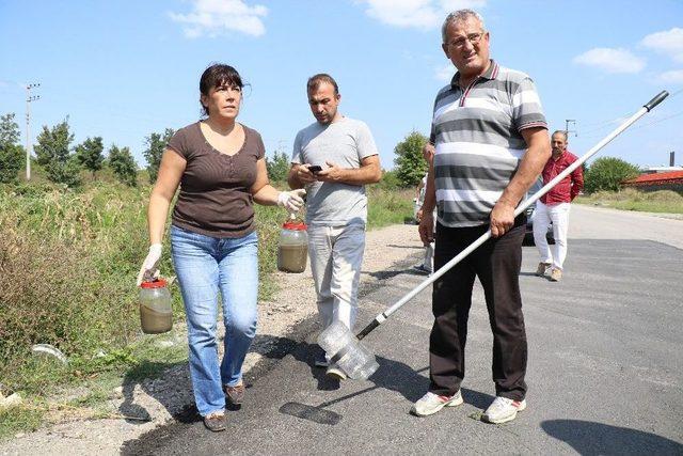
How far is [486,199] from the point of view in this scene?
11.3 ft

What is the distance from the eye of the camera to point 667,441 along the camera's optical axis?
323 centimetres

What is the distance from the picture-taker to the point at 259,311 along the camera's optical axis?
6387 millimetres

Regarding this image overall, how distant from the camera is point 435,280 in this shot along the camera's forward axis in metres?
3.70

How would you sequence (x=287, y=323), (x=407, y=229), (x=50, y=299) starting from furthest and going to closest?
(x=407, y=229)
(x=287, y=323)
(x=50, y=299)

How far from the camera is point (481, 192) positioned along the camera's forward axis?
3451 millimetres

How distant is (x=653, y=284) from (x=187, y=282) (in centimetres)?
725

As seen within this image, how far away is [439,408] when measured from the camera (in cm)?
363

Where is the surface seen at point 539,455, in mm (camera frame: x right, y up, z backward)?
(1032, -1184, -3057)

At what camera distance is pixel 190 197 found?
11.4 feet

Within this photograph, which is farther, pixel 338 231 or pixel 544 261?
pixel 544 261

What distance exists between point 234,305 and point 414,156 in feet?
128

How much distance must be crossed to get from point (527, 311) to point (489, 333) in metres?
1.26

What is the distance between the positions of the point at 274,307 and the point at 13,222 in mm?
2761

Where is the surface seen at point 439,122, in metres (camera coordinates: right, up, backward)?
(0.61, 0.66, -3.64)

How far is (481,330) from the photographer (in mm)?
5551

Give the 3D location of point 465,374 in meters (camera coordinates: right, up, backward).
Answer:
(0.92, -1.08, -4.35)

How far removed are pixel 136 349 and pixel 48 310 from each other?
73 cm

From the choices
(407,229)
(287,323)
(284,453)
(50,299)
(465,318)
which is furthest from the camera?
(407,229)

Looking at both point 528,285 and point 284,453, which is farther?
point 528,285

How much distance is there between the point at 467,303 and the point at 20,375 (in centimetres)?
297

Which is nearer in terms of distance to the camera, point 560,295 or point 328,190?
point 328,190

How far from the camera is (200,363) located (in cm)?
339
